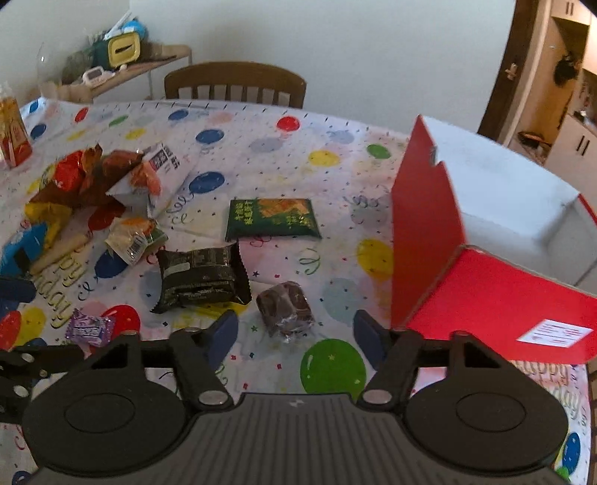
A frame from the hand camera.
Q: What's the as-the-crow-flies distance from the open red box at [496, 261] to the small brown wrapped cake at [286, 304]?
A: 13.0 cm.
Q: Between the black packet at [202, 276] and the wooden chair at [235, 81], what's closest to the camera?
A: The black packet.
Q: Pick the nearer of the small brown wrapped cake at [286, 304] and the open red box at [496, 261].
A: The open red box.
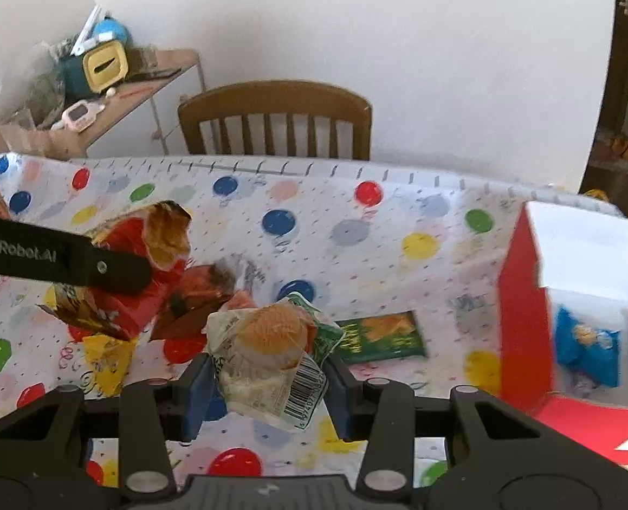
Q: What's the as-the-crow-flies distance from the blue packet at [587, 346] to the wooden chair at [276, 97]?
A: 76.8 cm.
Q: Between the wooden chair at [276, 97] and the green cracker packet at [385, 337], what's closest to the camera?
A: The green cracker packet.
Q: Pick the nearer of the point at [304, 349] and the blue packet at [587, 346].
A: The point at [304, 349].
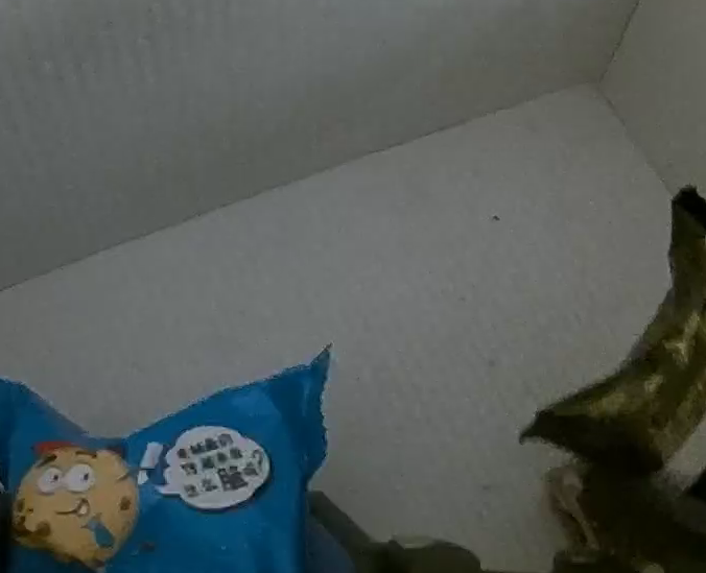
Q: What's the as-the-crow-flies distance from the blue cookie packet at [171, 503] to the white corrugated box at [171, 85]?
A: 9.2 cm.
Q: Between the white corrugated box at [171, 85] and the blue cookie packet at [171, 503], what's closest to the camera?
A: The blue cookie packet.
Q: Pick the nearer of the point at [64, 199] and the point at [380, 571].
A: The point at [380, 571].
